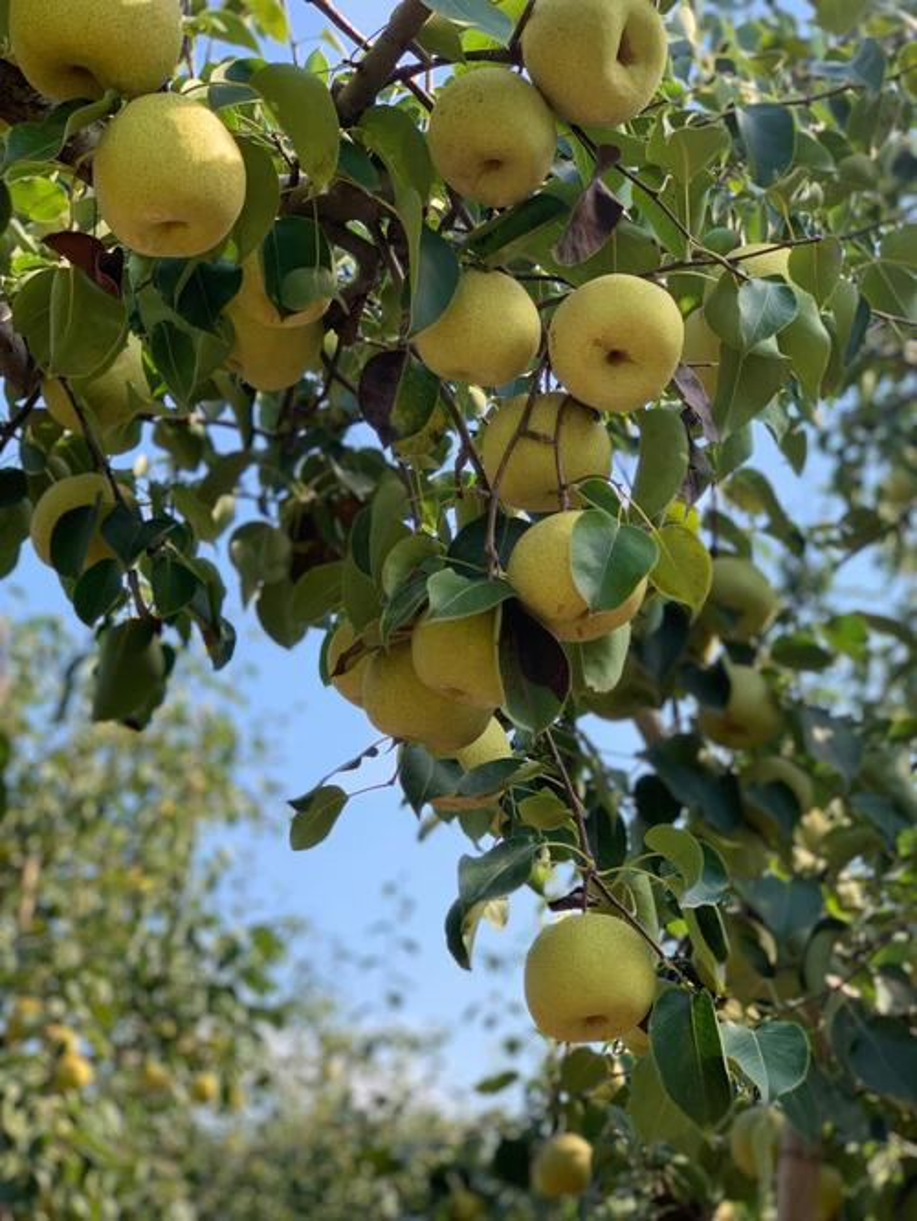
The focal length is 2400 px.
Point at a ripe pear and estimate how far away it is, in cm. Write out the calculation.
Pixel: (169, 176)
Opposite edges: (147, 96), (191, 257)
Size in pixels = sqrt((191 - 147)**2 + (257 - 96)**2) = 167 px
Real size ~ 8.7 cm
Depth = focal length * real size / size in pixels = 2400 * 8.7 / 167 = 125.0 cm
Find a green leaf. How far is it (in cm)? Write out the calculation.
Pixel: (690, 1055)
Opposite edges: (672, 989), (710, 1124)
Size in pixels = sqrt((710 - 672)**2 + (1124 - 989)**2) = 140 px
Real size ~ 7.4 cm
Depth = focal length * real size / size in pixels = 2400 * 7.4 / 140 = 126.9 cm
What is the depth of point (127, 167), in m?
1.239
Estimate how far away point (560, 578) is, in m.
1.263
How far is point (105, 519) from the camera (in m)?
1.651
